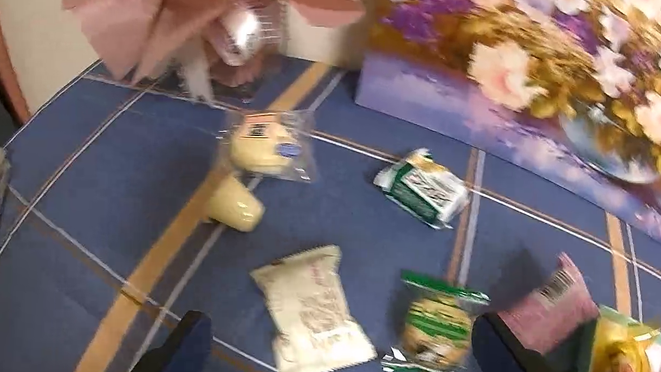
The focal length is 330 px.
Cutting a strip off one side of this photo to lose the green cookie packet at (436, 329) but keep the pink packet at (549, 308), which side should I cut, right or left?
Left.
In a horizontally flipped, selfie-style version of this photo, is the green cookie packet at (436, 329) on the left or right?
Left.
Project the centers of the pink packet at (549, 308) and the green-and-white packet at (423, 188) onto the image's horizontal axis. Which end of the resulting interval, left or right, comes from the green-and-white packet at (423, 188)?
Left.
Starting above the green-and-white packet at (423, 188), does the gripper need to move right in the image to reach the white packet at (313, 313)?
No.
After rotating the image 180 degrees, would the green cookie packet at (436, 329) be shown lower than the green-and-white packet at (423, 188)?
No.
